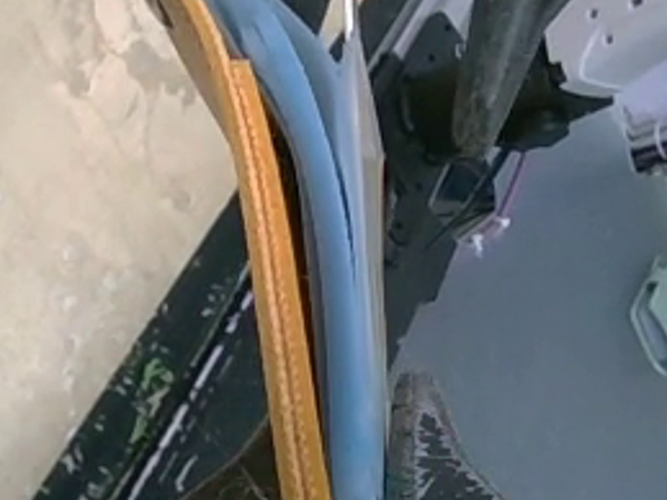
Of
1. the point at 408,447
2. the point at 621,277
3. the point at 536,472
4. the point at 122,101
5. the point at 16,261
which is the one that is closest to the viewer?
the point at 408,447

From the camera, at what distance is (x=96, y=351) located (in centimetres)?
49.0

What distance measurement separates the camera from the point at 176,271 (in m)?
0.535

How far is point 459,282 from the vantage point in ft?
2.336

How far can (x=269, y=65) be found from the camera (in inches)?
3.52

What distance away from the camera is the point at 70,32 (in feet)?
1.695

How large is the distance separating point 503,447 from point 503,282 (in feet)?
0.411

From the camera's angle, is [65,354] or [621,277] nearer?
[65,354]

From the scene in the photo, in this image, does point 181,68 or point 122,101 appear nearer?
point 122,101

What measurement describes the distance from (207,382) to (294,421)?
1.523 ft

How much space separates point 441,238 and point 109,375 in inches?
11.30

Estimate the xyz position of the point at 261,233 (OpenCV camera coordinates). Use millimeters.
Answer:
(-6, -1, 81)

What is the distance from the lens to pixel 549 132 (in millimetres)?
626

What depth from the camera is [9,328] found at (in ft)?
1.507

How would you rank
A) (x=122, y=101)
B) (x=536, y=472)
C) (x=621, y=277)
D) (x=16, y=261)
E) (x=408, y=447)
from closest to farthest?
(x=408, y=447), (x=16, y=261), (x=122, y=101), (x=536, y=472), (x=621, y=277)

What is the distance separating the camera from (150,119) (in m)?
0.544

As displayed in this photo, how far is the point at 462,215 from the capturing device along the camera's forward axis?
72.7 centimetres

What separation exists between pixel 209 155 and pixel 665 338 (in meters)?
0.524

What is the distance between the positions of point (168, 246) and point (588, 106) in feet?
0.888

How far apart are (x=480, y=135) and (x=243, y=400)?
433 mm

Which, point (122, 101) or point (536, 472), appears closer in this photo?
point (122, 101)

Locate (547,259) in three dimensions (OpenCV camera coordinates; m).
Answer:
(0.176, 0.007, 0.811)

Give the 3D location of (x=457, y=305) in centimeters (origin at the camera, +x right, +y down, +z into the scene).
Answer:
(8.8, 3.9, 70.3)
